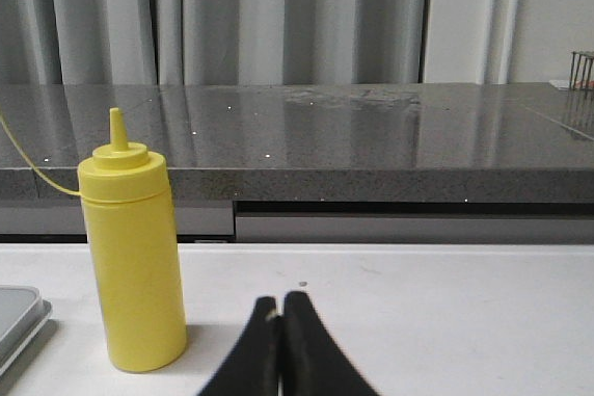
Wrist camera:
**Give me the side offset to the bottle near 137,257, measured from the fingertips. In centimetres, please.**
10.7 to the left

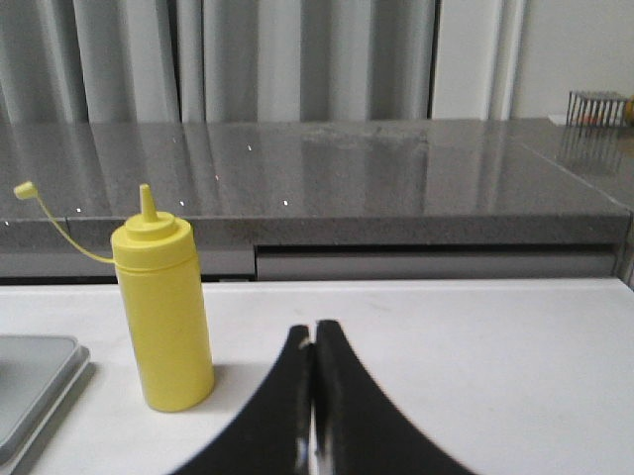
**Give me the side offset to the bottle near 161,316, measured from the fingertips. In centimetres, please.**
12.4 to the left

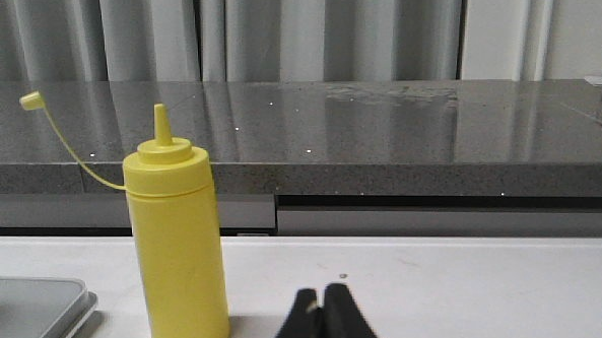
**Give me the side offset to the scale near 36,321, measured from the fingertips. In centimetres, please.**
23.2 to the left

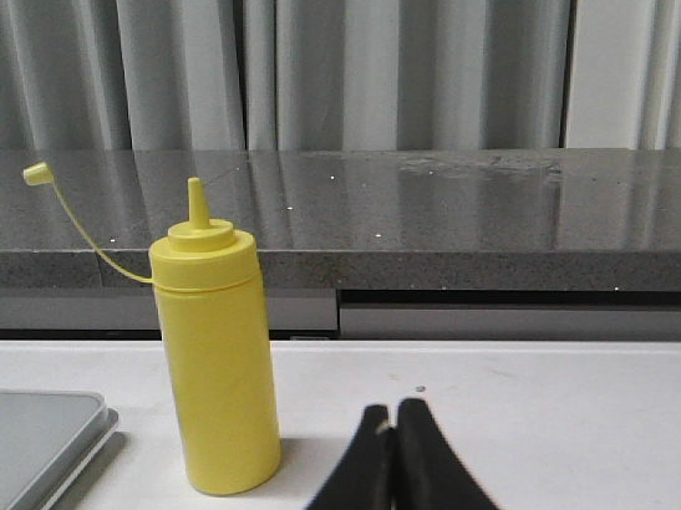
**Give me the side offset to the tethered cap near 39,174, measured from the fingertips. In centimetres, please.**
18.3 to the left

